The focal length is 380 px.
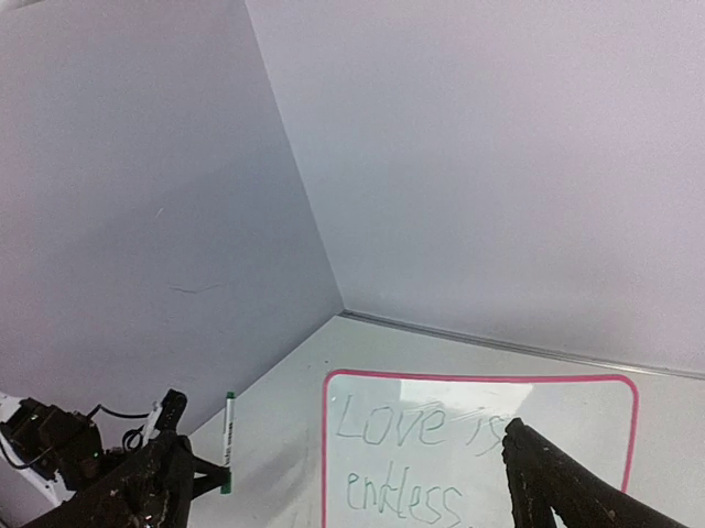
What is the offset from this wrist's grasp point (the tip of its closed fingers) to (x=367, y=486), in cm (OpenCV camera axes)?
(2.4, 20.7, 29.5)

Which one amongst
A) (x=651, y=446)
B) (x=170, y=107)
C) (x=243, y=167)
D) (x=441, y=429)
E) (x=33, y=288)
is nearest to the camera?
(x=441, y=429)

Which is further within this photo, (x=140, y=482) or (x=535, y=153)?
(x=535, y=153)

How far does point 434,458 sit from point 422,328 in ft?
1.74

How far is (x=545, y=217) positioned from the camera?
22.71 inches

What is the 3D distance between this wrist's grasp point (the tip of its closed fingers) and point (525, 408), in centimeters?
30.0

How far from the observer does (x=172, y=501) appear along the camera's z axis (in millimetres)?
81

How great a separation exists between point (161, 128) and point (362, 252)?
55.1 centimetres

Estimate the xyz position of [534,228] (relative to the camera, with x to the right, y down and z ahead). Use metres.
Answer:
(0.331, -0.064, 0.602)

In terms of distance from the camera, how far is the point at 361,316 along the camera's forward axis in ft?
3.31

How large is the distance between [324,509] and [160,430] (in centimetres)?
22.4

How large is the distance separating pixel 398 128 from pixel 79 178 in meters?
0.61

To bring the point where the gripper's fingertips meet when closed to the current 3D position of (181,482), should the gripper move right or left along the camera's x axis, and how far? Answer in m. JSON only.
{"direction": "left", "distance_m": 0.047}

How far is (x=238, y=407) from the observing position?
0.79 m

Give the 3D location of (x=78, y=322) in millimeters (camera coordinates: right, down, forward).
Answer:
(-502, 110, 592)

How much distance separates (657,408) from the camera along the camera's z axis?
1.462ft

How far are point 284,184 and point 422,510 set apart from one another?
779mm

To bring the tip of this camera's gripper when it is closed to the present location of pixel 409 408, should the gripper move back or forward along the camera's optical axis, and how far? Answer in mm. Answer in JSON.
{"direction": "forward", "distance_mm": 287}

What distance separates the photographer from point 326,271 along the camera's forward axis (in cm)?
104.7

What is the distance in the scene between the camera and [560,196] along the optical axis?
1.775 feet

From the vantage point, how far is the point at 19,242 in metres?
0.50

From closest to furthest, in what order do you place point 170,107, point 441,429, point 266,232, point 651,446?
point 441,429 → point 651,446 → point 170,107 → point 266,232

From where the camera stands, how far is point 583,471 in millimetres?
63

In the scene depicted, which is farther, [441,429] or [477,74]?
[477,74]

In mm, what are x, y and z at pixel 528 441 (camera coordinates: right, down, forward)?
(46, 45, 81)

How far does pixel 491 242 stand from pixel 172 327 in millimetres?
664

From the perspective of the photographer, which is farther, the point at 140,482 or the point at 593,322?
the point at 593,322
